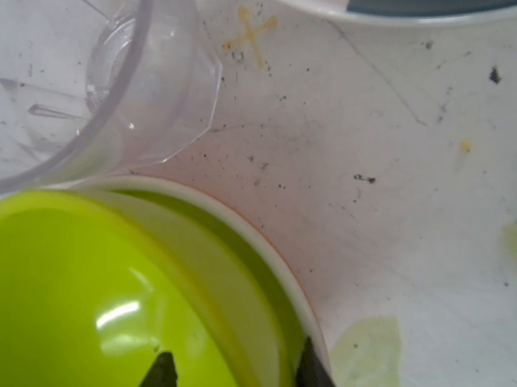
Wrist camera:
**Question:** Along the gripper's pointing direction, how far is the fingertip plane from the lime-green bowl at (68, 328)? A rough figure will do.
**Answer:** ~1 inch

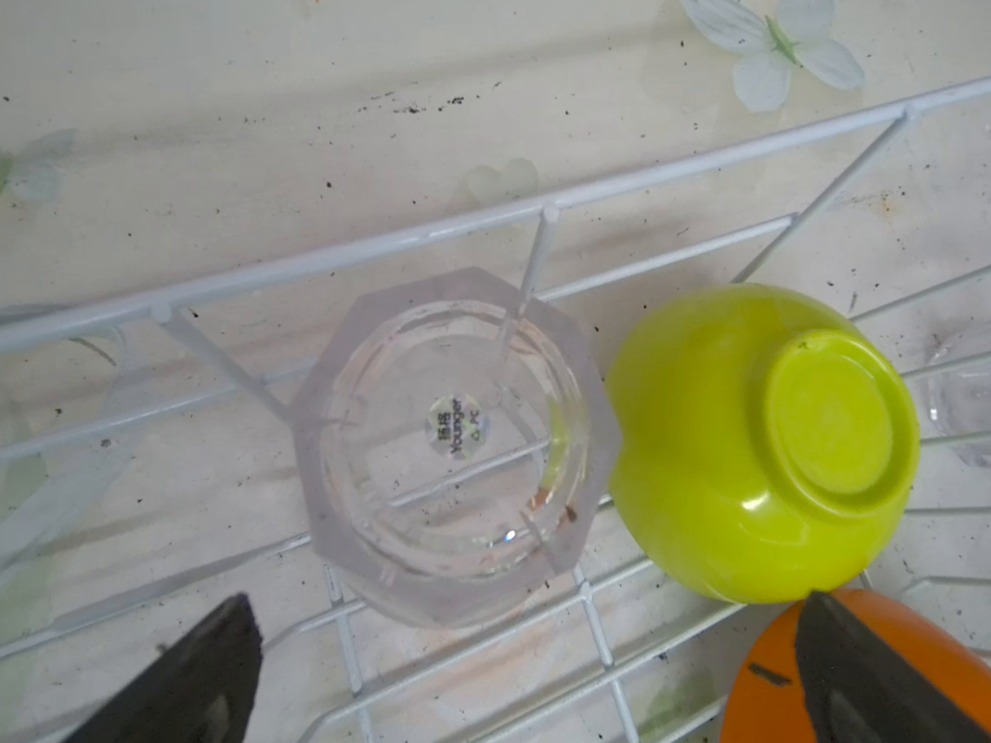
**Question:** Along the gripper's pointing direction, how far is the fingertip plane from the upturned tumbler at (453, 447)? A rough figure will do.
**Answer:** ~1 inch

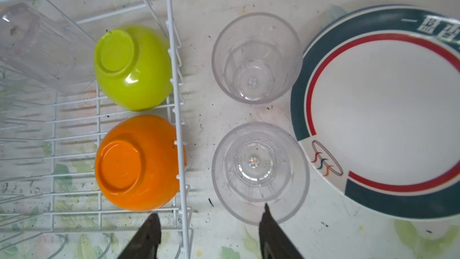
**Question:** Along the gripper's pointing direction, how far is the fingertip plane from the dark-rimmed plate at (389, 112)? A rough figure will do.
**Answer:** ~5 inches

